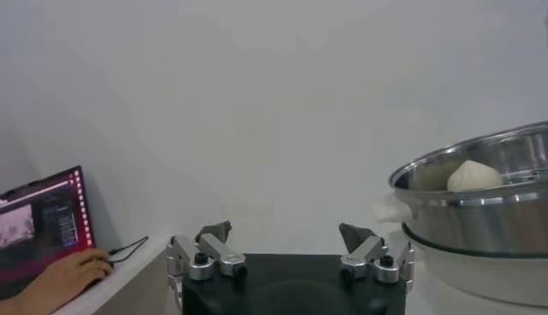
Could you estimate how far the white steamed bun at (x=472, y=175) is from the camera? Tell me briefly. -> Roughly 43.5 centimeters from the viewpoint.
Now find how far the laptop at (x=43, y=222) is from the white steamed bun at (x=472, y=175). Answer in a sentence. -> It's about 95.5 centimeters.
